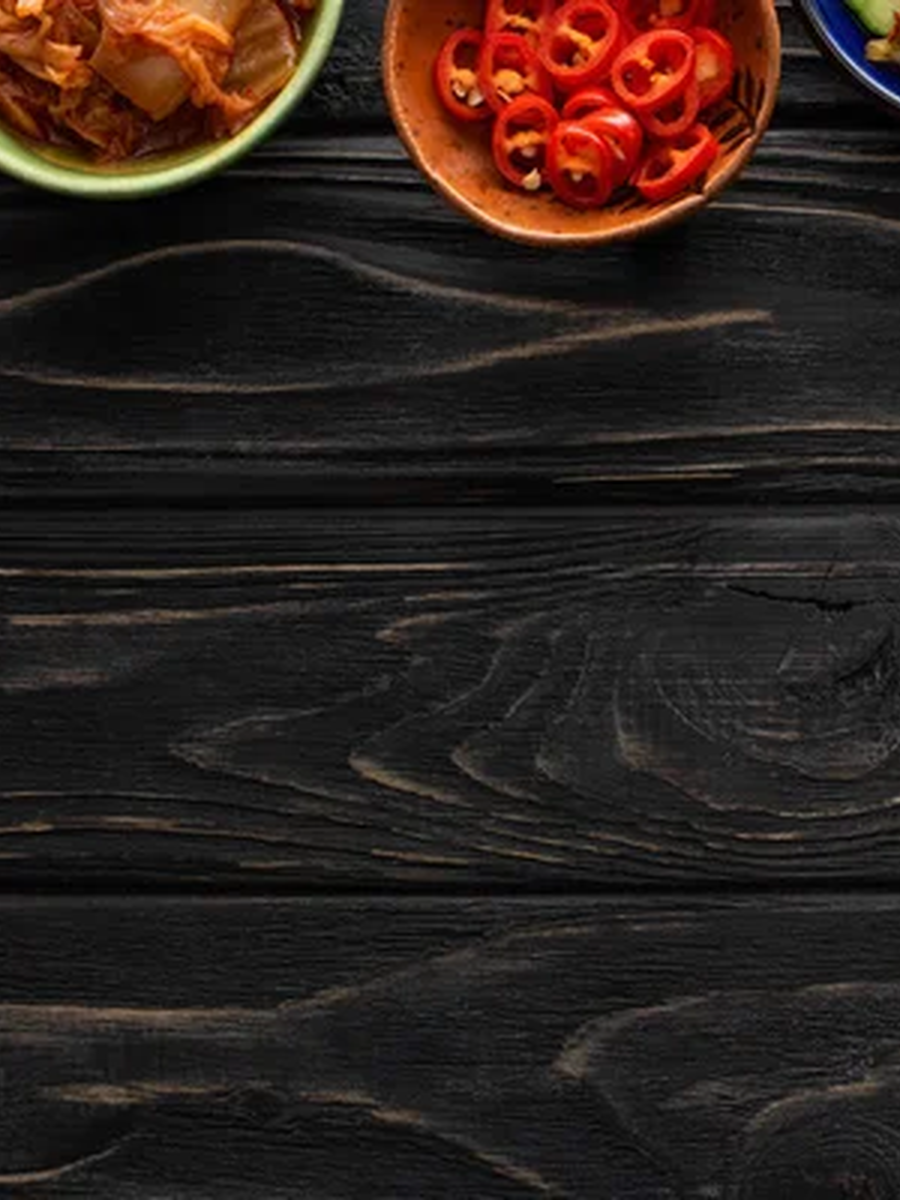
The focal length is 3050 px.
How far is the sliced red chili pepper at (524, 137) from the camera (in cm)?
63.9
